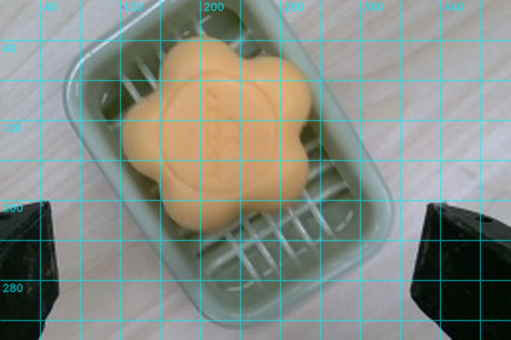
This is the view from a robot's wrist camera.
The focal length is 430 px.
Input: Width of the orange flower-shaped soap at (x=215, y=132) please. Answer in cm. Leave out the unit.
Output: 5.9
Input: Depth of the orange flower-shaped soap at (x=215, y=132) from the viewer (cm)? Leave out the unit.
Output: 13.5
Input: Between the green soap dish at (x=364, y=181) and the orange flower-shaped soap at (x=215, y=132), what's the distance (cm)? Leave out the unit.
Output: 6.0
